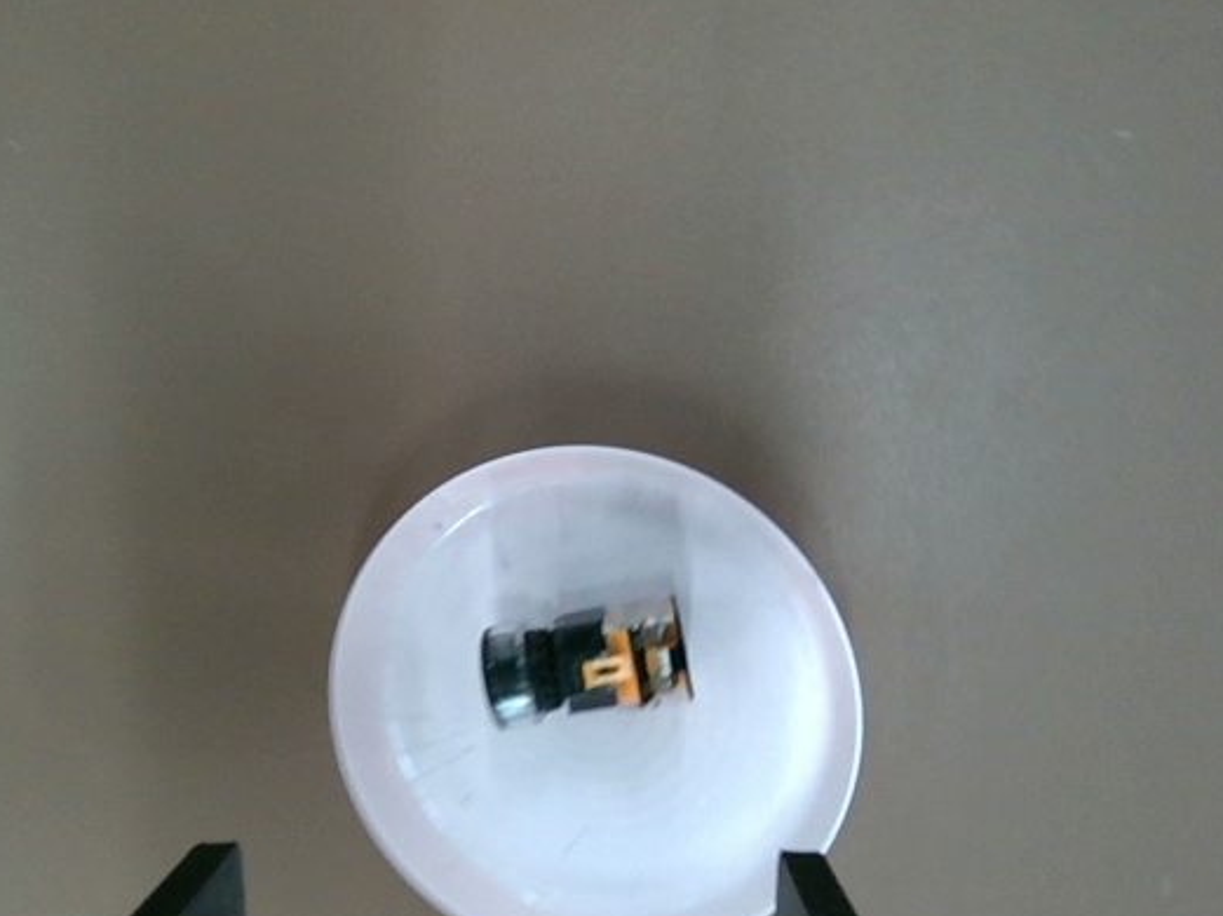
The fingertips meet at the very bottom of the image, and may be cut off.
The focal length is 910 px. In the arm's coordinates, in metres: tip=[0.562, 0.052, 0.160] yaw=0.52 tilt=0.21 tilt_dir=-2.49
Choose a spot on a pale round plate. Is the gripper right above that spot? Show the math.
Pale round plate: pixel (602, 837)
Spot straight below the gripper: (621, 673)
Gap right in the image ≈ -0.013 m
Gap up in the image ≈ -0.073 m
Image right, in the arm's axes = (cos(yaw), sin(yaw)) = (cos(0.52), sin(0.52)) = (0.868, 0.497)
Image up, in the arm's axes = (-sin(yaw), cos(yaw)) = (-0.497, 0.868)
Move = gap right × image right + gap up × image up = -0.013 × (0.868, 0.497) + (-0.073) × (-0.497, 0.868) = (0.025, -0.070) m
Goal = tip + move = (0.562, 0.052) + (0.025, -0.070) = (0.587, -0.018) m
Length of the move = √(0.025² + (-0.070)²) = 0.074 m
Lined up (within 0.02 m)? 0.074 ≥ 0.02, so no
